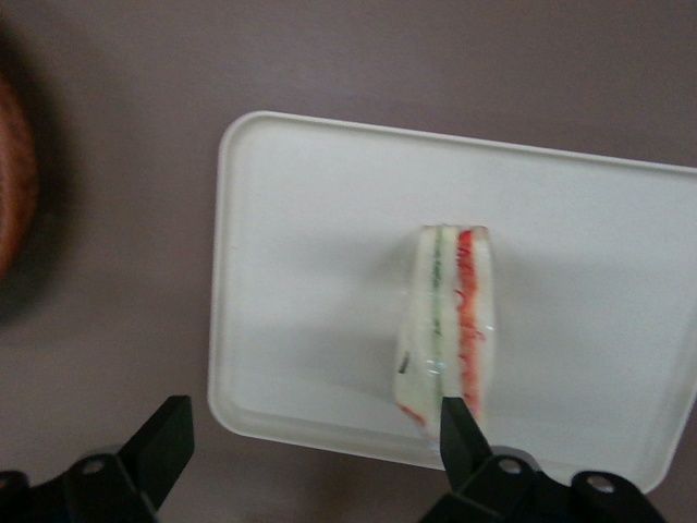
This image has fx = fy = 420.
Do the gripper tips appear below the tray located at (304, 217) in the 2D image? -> yes
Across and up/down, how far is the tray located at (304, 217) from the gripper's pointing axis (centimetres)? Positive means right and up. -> -2.3, 6.3
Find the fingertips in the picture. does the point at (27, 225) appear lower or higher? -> higher
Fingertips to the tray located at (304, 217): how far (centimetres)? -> 18.6
